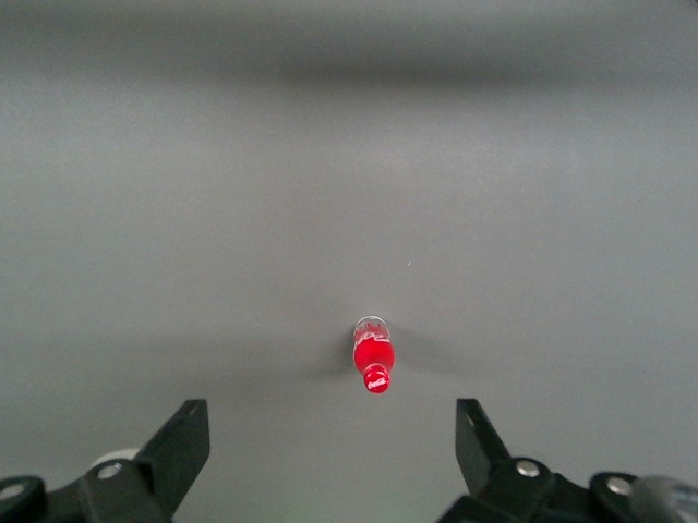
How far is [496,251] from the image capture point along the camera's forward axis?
0.623 m

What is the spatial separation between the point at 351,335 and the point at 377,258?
124 mm

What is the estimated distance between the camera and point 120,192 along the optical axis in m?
0.613

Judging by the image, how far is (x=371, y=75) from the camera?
59.2 cm

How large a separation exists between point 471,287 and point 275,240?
29.3 centimetres

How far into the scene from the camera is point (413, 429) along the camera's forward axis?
66.4 centimetres

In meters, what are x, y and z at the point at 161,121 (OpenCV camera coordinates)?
(-0.267, -0.189, 0.599)

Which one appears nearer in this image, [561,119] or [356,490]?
[561,119]

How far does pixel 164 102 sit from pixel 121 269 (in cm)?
24.4

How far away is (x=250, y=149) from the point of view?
0.604 meters

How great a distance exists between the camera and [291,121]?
59.9 cm

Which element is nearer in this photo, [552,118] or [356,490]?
[552,118]

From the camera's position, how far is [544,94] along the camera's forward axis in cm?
59.3

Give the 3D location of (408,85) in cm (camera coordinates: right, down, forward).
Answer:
(7.2, -23.7, 59.4)

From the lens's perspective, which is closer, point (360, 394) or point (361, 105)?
point (361, 105)

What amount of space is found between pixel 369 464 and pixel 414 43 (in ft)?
2.042

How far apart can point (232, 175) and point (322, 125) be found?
14.4cm

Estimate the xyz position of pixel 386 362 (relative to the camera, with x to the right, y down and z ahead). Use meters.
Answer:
(0.038, 0.129, 0.535)

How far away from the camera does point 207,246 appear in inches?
24.51

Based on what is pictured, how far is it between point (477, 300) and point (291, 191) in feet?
1.023

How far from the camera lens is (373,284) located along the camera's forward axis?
632 mm
